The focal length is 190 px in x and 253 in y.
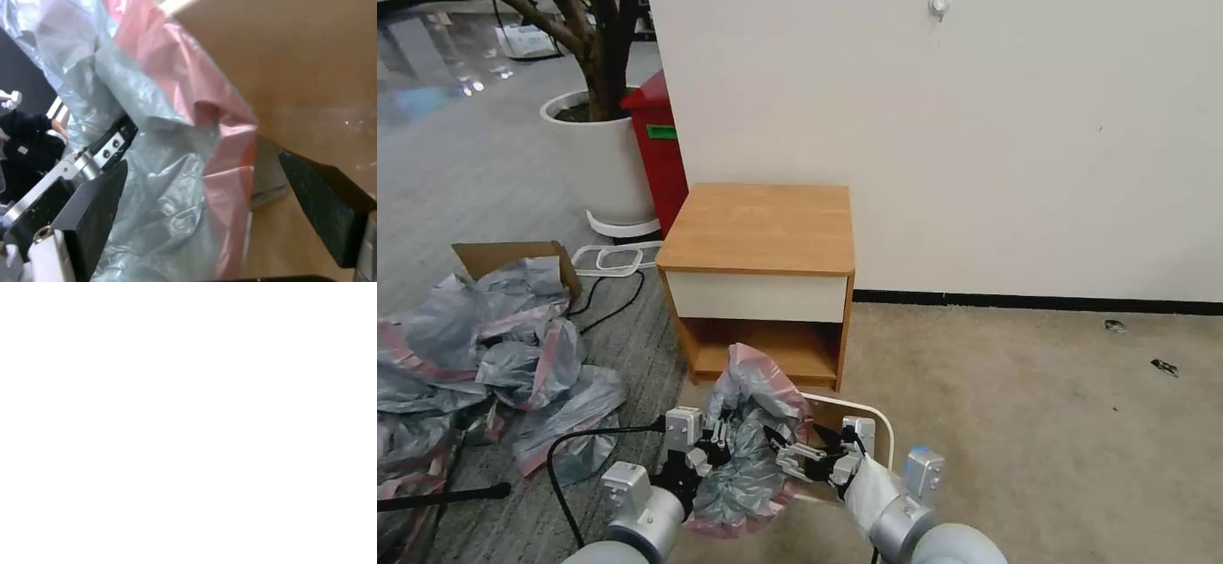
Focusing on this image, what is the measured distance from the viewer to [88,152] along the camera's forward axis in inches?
6.32

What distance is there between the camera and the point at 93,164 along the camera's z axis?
16.1 cm
